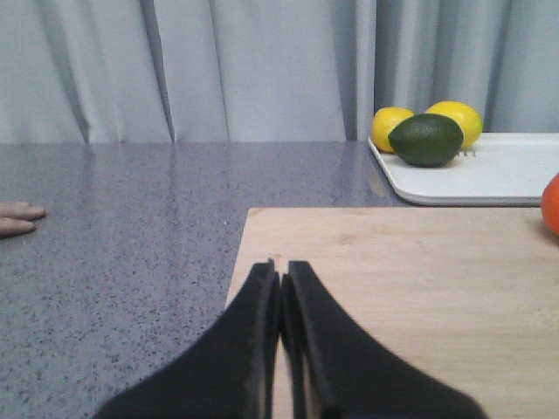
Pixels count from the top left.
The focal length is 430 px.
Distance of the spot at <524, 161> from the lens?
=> 55.7 cm
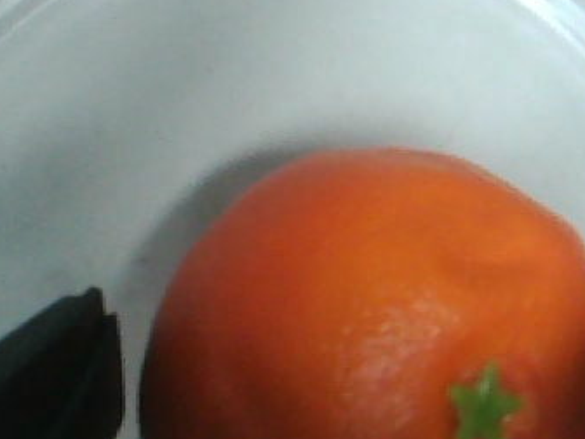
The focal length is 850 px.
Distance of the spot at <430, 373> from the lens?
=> 10.4 cm
